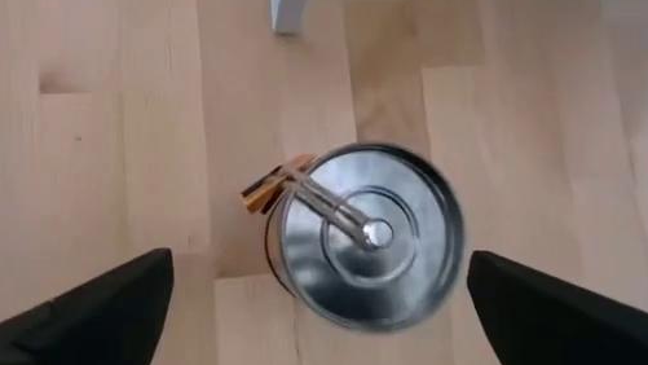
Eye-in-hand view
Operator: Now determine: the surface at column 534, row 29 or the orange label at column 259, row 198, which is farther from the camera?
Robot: The surface at column 534, row 29.
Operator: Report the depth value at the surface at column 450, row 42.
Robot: 28.9 centimetres.
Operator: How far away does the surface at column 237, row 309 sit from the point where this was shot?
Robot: 23.5 centimetres.
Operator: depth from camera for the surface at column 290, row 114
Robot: 25.9 centimetres.
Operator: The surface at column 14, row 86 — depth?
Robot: 22.9 centimetres.
